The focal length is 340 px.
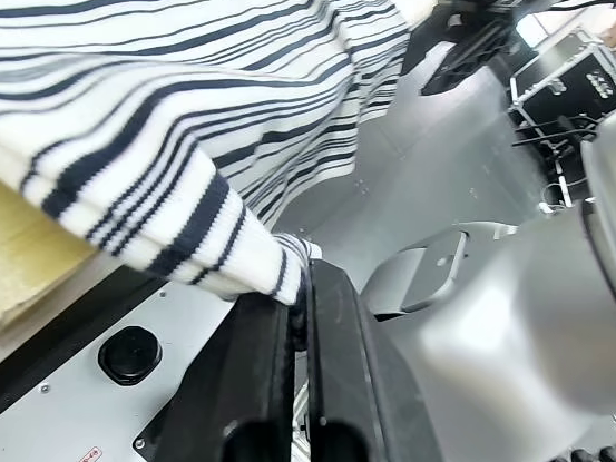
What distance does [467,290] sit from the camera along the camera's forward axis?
150 millimetres

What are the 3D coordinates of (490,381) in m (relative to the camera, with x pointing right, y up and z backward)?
(0.075, -0.062, -0.135)

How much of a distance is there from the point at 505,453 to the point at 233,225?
0.518 ft

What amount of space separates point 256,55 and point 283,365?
14.3 centimetres

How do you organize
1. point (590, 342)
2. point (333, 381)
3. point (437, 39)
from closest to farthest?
1. point (333, 381)
2. point (590, 342)
3. point (437, 39)

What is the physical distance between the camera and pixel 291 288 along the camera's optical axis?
0.231 feet

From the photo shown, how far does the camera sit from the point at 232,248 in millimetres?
65

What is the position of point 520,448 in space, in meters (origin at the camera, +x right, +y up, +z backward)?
(0.089, -0.091, -0.136)

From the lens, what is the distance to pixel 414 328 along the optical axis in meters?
0.148

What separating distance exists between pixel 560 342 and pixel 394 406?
0.373 feet

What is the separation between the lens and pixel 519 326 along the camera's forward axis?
137 mm

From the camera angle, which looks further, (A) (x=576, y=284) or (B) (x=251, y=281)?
(A) (x=576, y=284)

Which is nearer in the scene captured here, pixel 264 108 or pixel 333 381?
pixel 333 381

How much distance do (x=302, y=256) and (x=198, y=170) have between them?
0.099ft

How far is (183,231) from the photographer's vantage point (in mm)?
61

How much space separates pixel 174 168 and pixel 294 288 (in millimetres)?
34

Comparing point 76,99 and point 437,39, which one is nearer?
point 76,99

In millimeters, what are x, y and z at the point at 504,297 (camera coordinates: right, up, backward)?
(84, -29, -143)

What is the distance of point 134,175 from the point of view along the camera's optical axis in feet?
0.200

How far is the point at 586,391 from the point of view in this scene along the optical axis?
126 millimetres

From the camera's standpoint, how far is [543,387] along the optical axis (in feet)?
0.430

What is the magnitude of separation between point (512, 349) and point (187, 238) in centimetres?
13.8

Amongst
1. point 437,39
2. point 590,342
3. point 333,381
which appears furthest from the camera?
point 437,39
